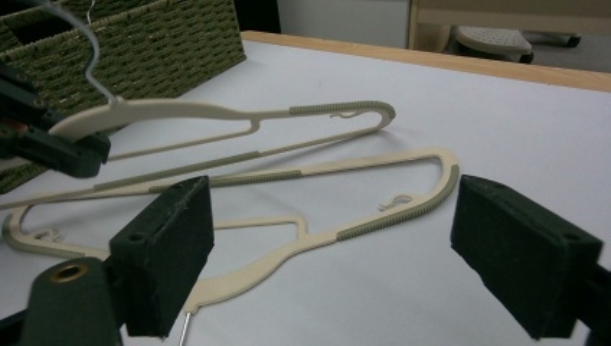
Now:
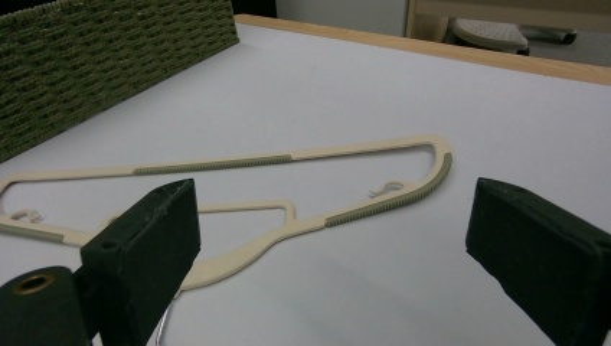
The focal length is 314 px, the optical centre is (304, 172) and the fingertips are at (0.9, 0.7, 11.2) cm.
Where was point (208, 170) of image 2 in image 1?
[220, 187]
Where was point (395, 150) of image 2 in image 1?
[403, 163]
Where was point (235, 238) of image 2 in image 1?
[249, 253]
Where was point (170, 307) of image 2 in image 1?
[189, 321]
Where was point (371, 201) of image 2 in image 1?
[381, 214]
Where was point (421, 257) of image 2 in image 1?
[432, 268]
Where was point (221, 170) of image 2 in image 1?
[233, 187]
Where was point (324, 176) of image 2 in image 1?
[334, 190]
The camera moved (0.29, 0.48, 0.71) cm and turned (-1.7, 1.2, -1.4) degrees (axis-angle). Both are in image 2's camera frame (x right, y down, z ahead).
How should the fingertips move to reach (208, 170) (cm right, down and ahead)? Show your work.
In image 1: (220, 187)
Lens distortion: small
Corrected for the turn = (220, 187) rotated by (1.7, -1.2, 1.4) degrees = (213, 176)
Shift in y = 176 − 170 = 6 px, too small to triangulate
Estimated depth ≈ 28.2 cm
Right of the camera = (x − centre x) × depth ÷ focal length = (208 − 304) × 28.2 ÷ 314 = -8.6 cm
Down from the camera = (y − centre y) × depth ÷ focal length = (170 − 172) × 28.2 ÷ 314 = -0.2 cm
From the fingertips = (right, down, depth) − fingertips = (-8.6, -0.2, 28.2) − (0.9, 0.7, 11.2) = (-9.5, -0.9, 17.0) cm
Is that point where the fingertips would close? no
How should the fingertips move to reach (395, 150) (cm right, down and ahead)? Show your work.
In image 1: (403, 163)
Lens distortion: small
Corrected for the turn = (403, 163) rotated by (1.7, -1.2, 1.4) degrees = (396, 156)
Shift in y = 156 − 150 = 6 px, too small to triangulate
Estimated depth ≈ 27.6 cm
Right of the camera = (x − centre x) × depth ÷ focal length = (395 − 304) × 27.6 ÷ 314 = 8.0 cm
Down from the camera = (y − centre y) × depth ÷ focal length = (150 − 172) × 27.6 ÷ 314 = -1.9 cm
From the fingertips = (right, down, depth) − fingertips = (8.0, -1.9, 27.6) − (0.9, 0.7, 11.2) = (7.1, -2.6, 16.4) cm
Is that point where the fingertips would close? no
